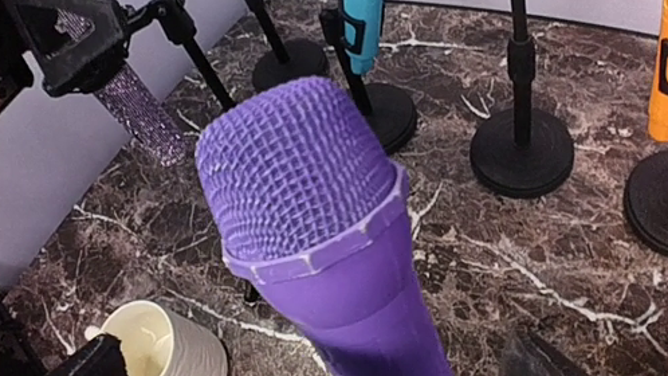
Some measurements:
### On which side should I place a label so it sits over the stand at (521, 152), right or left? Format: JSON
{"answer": "right"}

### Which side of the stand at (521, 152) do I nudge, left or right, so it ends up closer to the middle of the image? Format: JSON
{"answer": "right"}

